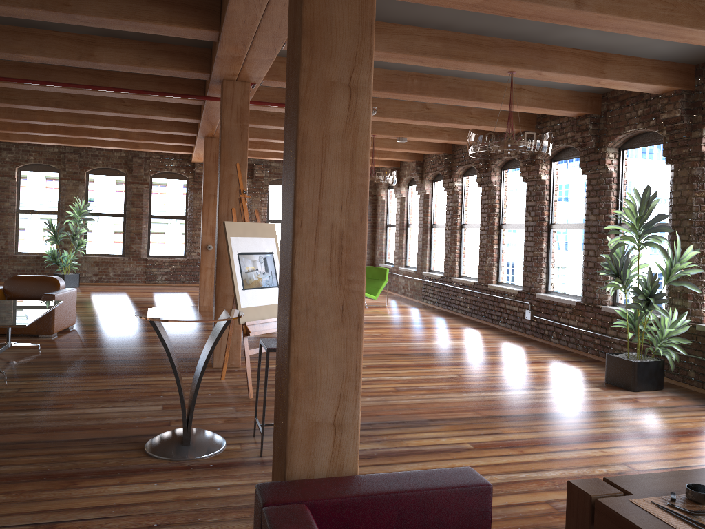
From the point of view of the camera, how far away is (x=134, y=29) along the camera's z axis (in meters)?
5.08

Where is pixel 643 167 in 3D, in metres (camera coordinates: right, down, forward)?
(3.52, -0.83, 7.39)

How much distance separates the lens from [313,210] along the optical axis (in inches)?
90.2

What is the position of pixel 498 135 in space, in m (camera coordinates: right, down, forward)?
(1.34, -0.93, 5.60)

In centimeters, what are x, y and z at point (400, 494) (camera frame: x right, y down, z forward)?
(17, 91, 216)

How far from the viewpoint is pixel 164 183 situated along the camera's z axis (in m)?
15.3

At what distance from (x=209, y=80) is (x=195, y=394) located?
12.8 ft

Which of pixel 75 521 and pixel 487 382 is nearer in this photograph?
pixel 75 521

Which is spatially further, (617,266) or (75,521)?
(617,266)

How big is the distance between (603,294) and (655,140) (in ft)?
6.56

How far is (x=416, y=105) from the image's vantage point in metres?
8.67

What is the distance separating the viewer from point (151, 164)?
49.4 ft

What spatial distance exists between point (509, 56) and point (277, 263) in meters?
3.00

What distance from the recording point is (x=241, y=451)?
413 centimetres

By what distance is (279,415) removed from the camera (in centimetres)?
243

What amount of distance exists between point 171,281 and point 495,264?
845cm

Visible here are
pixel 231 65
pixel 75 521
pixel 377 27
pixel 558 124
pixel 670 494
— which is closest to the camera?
pixel 670 494

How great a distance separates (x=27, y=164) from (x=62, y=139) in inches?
87.8

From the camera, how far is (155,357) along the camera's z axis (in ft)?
22.8

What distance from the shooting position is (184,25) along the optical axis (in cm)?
496

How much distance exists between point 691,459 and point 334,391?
328 centimetres

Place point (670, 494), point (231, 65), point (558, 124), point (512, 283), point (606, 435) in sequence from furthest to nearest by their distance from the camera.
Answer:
point (512, 283) > point (558, 124) > point (231, 65) > point (606, 435) > point (670, 494)

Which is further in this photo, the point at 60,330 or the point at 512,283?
the point at 512,283
